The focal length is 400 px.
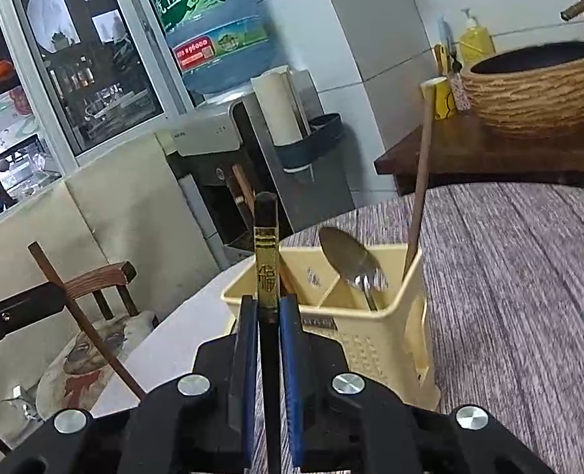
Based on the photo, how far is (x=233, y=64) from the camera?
2.985 feet

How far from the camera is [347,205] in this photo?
114.3 centimetres

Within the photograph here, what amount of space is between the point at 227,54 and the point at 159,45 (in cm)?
34.8

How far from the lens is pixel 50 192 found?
2.962 feet

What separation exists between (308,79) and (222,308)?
2.238 ft

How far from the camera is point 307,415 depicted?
0.076 meters

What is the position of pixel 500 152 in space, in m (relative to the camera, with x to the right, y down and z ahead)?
(0.412, -0.158, 0.702)

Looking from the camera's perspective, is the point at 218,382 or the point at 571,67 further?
the point at 571,67

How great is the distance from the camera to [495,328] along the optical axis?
1.178 ft

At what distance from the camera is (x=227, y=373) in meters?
0.086

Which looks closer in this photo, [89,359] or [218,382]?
[218,382]

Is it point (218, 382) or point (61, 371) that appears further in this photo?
point (61, 371)

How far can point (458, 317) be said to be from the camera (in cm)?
39.4

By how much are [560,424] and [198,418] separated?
0.995ft

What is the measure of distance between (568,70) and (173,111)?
104.7 cm

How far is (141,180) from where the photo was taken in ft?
3.513

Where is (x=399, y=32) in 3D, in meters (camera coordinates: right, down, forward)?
(0.310, -0.561, 0.989)
